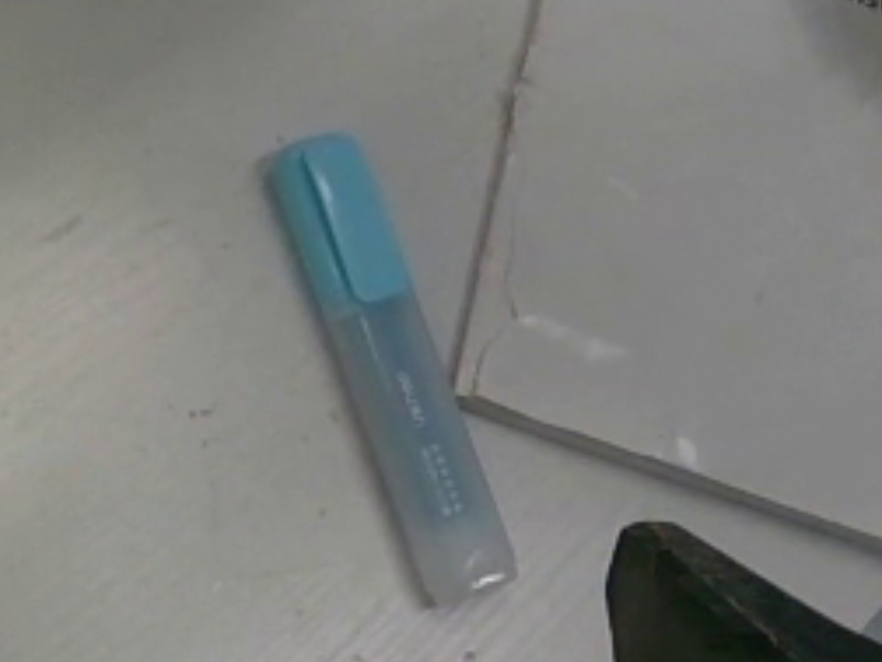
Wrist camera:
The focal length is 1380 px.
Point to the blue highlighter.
(386, 366)
